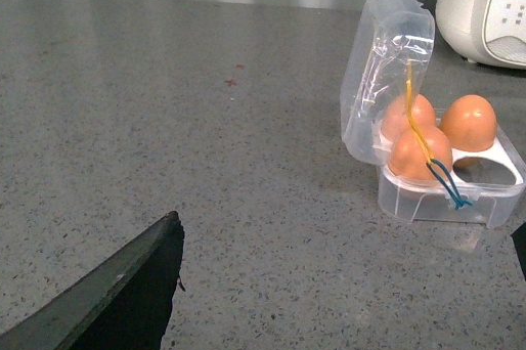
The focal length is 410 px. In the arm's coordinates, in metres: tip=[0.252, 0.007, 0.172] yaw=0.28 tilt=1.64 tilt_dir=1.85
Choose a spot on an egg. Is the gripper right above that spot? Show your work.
Egg: at (393, 122)
Spot straight below the gripper: below the picture
Error right in the picture ≈ 0.041 m
Error up in the picture ≈ 0.142 m
Picture right, in the arm's axes = (cos(yaw), sin(yaw)) = (cos(0.28), sin(0.28)) = (0.961, 0.276)
Picture up, in the arm's axes = (-sin(yaw), cos(yaw)) = (-0.276, 0.961)
Move = error right · picture right + error up · picture up = 0.041 · (0.961, 0.276) + 0.142 · (-0.276, 0.961) = (0.000, 0.148) m
Goal = tip + move = (0.252, 0.007) + (0.000, 0.148) = (0.252, 0.155) m
Length of the move = √(0.000² + 0.148²) = 0.148 m
Lined up (within 0.02 m)? 0.148 ≥ 0.02, so no
